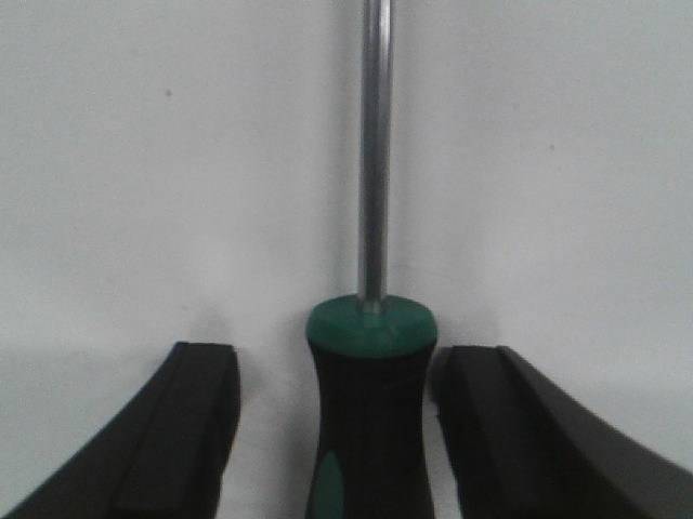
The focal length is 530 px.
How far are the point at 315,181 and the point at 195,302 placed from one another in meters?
0.04

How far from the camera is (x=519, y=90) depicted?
11.7 centimetres

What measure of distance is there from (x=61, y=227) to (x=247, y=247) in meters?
0.04

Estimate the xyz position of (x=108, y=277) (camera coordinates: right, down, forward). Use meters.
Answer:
(-0.054, 0.008, 0.123)

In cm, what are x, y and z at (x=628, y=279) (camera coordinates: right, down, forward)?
(6.6, 0.9, 12.5)

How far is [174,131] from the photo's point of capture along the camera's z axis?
4.63 inches

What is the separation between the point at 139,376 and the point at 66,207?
4.3 centimetres

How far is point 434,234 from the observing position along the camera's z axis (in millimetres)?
123

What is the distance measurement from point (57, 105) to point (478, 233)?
96 mm

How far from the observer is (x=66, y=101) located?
4.56 inches

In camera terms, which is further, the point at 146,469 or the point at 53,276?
the point at 53,276

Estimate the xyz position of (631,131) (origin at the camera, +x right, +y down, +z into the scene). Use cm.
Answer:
(6.3, -2.4, 11.9)

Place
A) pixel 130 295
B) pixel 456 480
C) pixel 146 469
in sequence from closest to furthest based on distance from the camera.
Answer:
1. pixel 146 469
2. pixel 456 480
3. pixel 130 295

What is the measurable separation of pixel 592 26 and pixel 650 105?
0.070 ft

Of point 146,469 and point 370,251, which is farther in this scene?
point 370,251

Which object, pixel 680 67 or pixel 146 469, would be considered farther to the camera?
pixel 680 67

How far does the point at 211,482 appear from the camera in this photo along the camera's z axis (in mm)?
89

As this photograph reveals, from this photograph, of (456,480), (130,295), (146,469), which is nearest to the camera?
(146,469)

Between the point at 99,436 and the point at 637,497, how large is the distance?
74mm

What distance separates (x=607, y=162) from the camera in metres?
0.12

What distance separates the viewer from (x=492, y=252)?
124mm

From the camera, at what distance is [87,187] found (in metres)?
0.12

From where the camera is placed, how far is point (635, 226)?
12.3 cm
